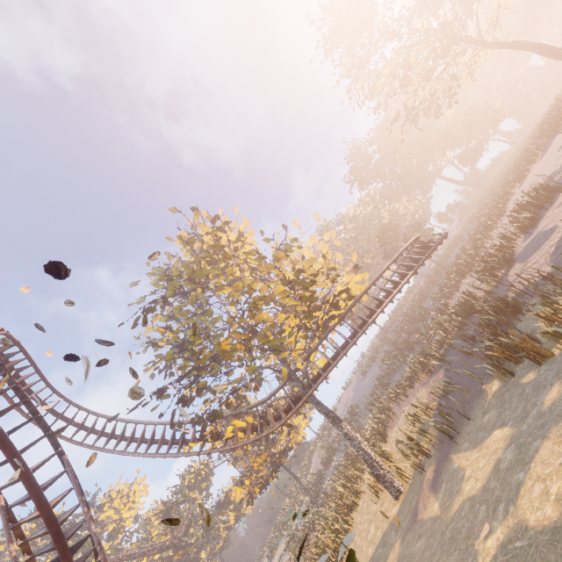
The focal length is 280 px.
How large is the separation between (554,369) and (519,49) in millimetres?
32314

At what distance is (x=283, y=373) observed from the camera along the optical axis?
14.9 m

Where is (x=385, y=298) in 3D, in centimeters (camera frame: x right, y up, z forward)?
(718, -118, 1939)

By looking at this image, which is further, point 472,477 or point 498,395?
point 498,395

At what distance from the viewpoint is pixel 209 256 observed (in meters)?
19.6

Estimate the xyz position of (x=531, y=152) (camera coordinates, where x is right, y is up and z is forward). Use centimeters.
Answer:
(2435, 1250, 2730)

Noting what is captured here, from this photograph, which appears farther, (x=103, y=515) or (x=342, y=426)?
(x=103, y=515)

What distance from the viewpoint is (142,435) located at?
2114 cm

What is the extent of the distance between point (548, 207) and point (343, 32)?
2698 centimetres

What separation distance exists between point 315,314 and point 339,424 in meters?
6.41

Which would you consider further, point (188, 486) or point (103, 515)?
point (103, 515)

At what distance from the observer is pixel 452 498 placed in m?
9.09

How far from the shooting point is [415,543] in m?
9.63

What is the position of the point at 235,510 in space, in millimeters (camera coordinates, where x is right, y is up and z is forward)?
(-7328, -37208, 45531)

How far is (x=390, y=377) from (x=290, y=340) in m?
24.6

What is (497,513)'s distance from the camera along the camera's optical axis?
6289mm

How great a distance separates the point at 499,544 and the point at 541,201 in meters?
18.7

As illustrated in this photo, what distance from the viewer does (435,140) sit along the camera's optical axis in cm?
5844

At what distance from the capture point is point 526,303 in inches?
463

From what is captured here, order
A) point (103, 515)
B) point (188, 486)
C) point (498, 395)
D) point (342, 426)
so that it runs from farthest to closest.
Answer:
point (103, 515)
point (188, 486)
point (342, 426)
point (498, 395)

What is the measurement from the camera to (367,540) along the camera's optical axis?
48.0ft

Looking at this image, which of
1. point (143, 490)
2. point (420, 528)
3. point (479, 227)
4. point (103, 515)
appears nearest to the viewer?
point (420, 528)

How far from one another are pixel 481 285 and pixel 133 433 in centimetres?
2831
